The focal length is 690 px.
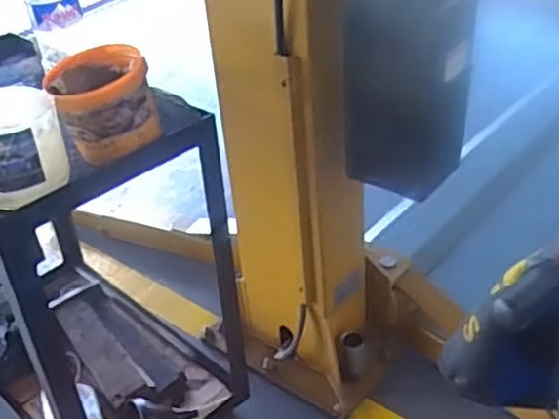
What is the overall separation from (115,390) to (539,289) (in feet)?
4.288

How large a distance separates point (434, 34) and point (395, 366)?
3.206 feet

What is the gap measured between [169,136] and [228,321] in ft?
1.674

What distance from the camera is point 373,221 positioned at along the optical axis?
2430mm

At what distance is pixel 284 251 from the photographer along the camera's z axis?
1727mm

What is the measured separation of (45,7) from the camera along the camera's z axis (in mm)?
1398

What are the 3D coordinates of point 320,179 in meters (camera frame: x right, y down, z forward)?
(0.091, -0.066, 1.540)

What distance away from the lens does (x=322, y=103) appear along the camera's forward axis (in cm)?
143.5

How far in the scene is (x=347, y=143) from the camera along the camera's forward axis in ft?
4.729

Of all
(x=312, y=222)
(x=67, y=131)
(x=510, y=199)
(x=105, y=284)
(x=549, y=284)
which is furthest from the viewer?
(x=510, y=199)

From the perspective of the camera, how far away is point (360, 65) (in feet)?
4.436

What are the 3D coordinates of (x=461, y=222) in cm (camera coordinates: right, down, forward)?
(62.1, 4.5, 237.7)

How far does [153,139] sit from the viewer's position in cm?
130.9

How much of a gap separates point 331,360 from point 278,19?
0.909 meters

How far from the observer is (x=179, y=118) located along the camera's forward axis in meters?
1.389

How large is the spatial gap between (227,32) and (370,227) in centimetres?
110.7

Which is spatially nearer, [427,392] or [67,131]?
[67,131]

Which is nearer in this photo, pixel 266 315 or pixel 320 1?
pixel 320 1

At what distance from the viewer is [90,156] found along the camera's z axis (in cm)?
124.6

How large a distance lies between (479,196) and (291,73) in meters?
1.162

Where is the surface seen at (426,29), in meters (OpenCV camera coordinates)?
(0.267, -0.327, 1.264)

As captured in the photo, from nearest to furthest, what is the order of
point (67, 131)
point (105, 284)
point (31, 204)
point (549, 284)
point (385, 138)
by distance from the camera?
point (549, 284)
point (31, 204)
point (67, 131)
point (385, 138)
point (105, 284)

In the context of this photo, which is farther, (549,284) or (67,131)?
(67,131)
